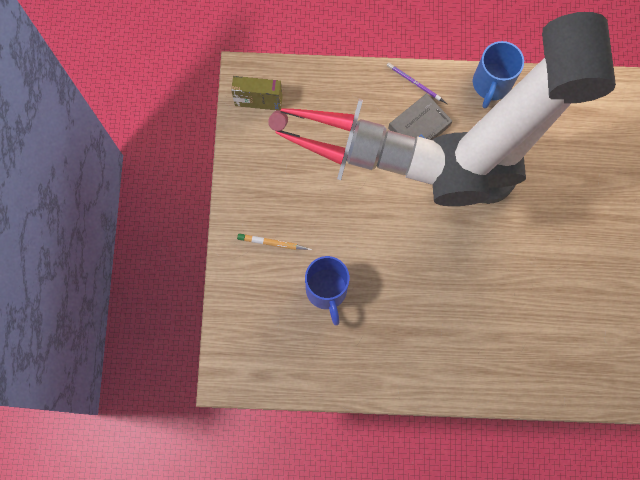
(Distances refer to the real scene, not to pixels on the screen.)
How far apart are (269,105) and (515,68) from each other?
1.458 ft

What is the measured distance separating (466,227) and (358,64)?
361mm

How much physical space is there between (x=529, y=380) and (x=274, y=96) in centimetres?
65.2

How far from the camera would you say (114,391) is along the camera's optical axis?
2.050m

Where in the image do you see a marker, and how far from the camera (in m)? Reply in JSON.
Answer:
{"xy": [271, 242], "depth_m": 1.452}

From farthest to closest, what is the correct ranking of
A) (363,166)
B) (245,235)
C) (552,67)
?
(245,235) → (363,166) → (552,67)

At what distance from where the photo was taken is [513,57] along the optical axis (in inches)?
58.42

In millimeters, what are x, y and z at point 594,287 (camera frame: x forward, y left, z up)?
(1448, -474, -82)

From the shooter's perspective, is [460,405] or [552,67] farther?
[460,405]

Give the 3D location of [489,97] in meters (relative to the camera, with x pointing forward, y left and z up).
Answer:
(1.452, -0.294, 0.247)

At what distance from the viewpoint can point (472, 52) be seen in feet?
7.418

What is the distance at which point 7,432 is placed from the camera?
6.647ft

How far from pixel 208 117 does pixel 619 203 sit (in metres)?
1.133

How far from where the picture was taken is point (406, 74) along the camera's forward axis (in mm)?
1530

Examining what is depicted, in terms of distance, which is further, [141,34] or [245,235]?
[141,34]

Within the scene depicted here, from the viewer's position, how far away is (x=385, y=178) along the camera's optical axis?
1.491m

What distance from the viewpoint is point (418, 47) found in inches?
89.12

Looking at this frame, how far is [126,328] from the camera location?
2.085 meters
